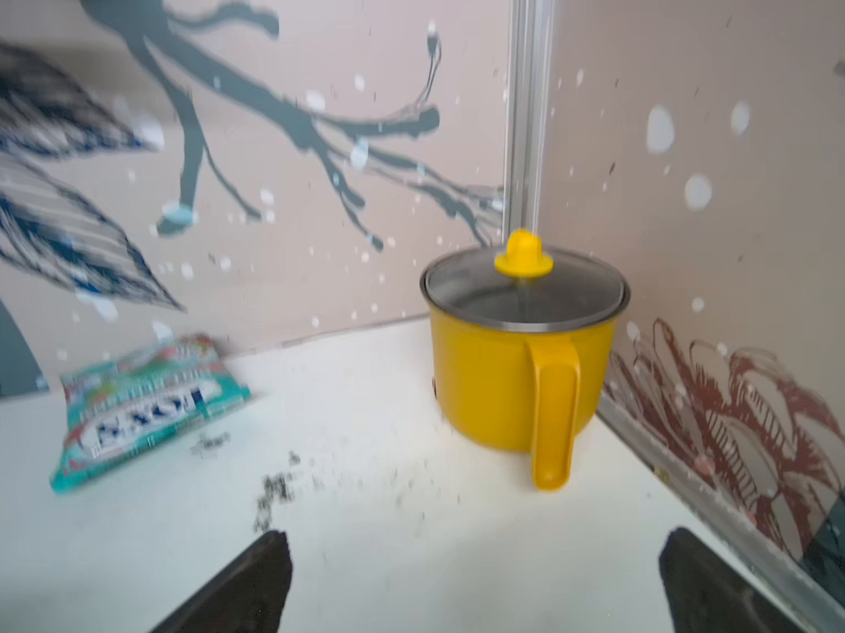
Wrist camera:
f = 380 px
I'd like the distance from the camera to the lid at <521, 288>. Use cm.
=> 29
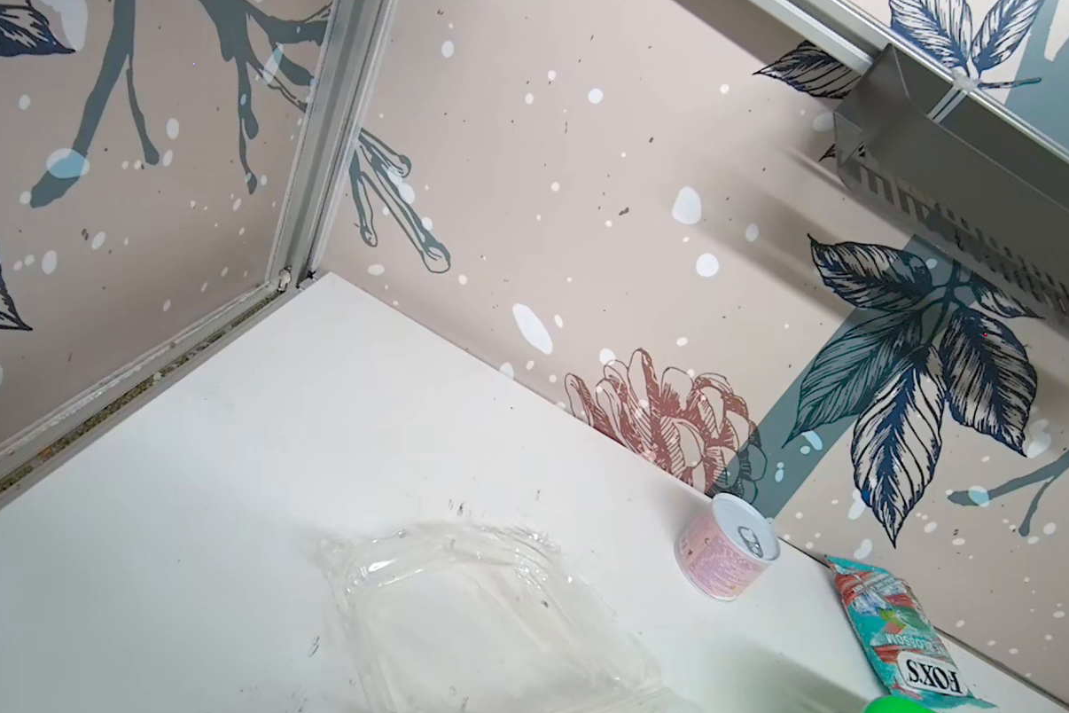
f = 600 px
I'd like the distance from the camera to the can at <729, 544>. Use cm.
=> 54
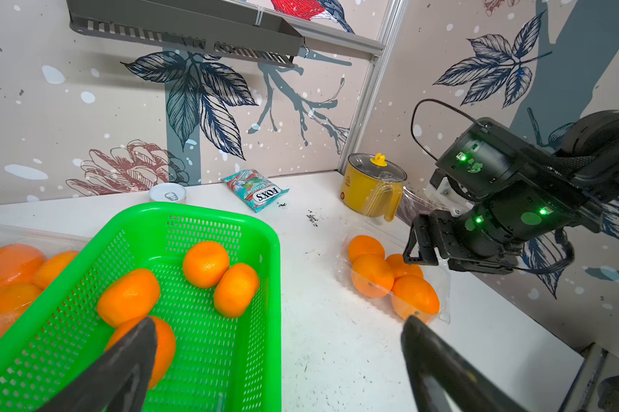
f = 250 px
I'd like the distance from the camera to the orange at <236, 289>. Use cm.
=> 36
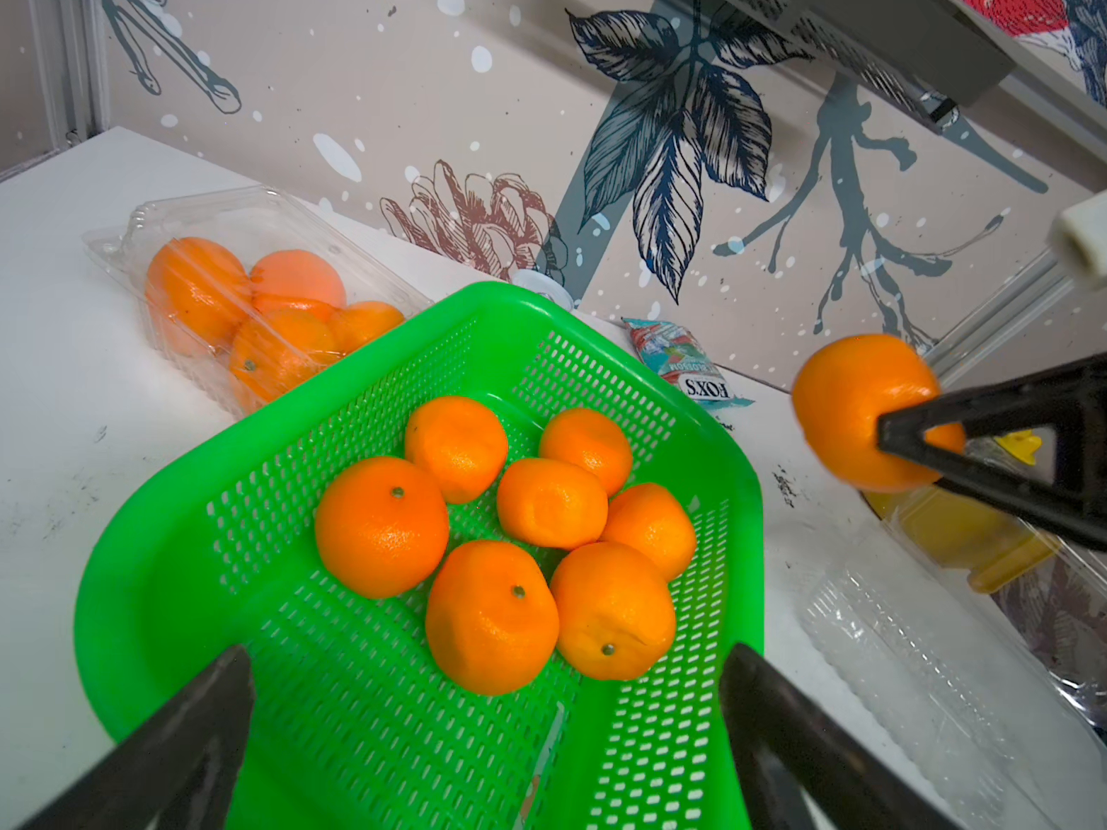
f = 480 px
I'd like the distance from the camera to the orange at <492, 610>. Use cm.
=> 25
